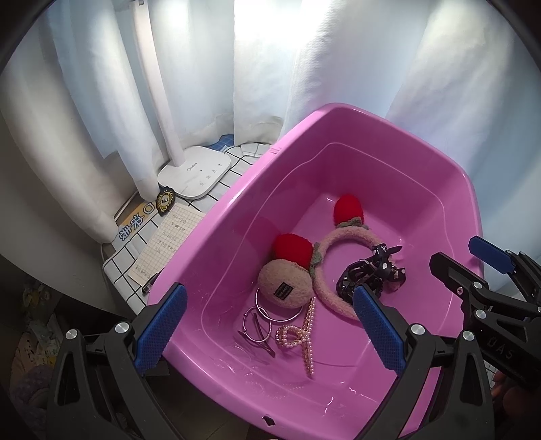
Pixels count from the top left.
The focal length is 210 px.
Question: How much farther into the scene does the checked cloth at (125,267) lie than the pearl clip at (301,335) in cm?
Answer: approx. 6.3 centimeters

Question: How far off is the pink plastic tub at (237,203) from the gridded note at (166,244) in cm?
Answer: approx. 24.8 centimeters

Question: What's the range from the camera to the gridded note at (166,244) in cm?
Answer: approx. 34.0 centimeters

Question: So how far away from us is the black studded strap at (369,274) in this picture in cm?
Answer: approx. 27.2 centimeters

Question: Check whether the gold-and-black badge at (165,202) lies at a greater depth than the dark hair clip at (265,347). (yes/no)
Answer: yes

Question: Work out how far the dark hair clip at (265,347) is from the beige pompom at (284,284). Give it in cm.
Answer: approx. 10.0 centimeters

